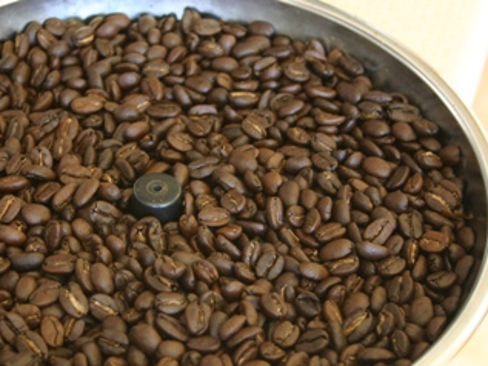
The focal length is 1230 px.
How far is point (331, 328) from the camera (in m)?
0.360
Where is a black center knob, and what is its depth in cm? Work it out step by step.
Pixel: (157, 197)
Opposite edges: (133, 191), (182, 203)
Size in pixels = sqrt((182 - 133)^2 + (203 - 191)^2) = 50 px
True size: about 1.6 cm
Depth = focal length * true size / size in pixels = 1230 * 1.6 / 50 = 39.4 cm
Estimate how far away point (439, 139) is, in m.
0.417
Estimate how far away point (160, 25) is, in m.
0.455
